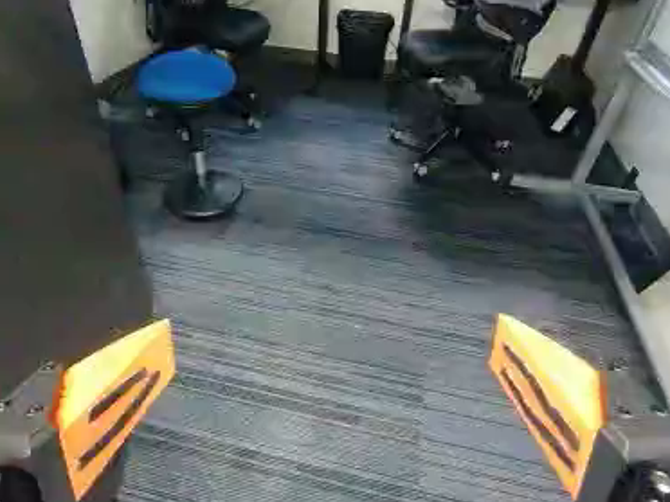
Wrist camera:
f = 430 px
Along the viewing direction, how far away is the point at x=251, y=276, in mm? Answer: Roughly 1476mm.
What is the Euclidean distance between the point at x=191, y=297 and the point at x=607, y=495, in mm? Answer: Roughly 1388mm.
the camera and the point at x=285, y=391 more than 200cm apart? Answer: No.
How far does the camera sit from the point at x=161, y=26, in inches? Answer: Roughly 74.5in.
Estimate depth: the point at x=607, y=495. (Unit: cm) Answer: Roughly 11.5cm.
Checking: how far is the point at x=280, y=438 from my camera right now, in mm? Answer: Roughly 1082mm.
